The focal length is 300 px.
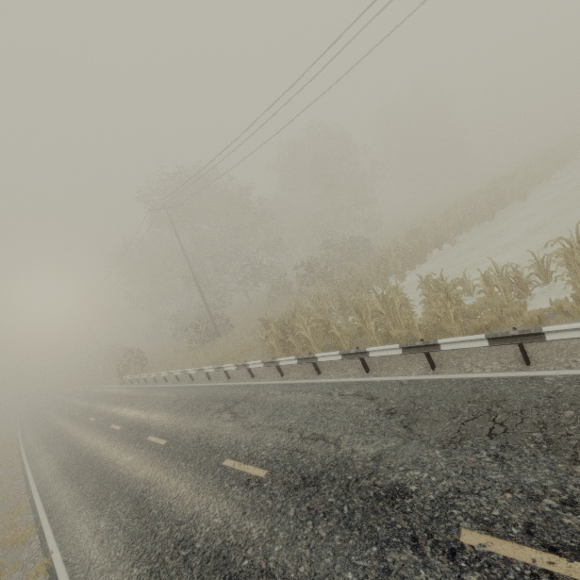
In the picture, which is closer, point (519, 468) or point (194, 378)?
point (519, 468)

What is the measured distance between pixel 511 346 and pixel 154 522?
9516mm

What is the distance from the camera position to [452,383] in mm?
6903

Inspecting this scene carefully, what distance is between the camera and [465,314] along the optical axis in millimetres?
9074

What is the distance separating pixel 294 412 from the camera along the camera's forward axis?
28.8ft

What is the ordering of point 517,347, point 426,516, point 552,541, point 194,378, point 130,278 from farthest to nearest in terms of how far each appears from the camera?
point 130,278, point 194,378, point 517,347, point 426,516, point 552,541

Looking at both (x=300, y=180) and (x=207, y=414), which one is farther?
(x=300, y=180)

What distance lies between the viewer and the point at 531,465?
4382 millimetres

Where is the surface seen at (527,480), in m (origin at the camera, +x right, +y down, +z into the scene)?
(3.26, 2.61, 4.22)

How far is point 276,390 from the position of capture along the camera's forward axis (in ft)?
35.4

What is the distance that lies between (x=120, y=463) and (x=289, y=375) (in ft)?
22.8

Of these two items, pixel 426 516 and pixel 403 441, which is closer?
pixel 426 516

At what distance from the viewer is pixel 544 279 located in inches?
383

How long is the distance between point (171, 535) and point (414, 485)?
17.2 feet

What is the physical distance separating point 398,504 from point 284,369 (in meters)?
8.40

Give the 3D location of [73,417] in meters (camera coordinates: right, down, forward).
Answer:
(-16.81, 9.85, 23.30)

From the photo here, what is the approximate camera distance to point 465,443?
17.1 ft

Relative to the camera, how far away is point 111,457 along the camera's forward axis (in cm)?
1201

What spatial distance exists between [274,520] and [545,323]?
776cm

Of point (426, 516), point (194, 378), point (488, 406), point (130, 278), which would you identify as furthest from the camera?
point (130, 278)

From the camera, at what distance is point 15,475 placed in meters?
16.6
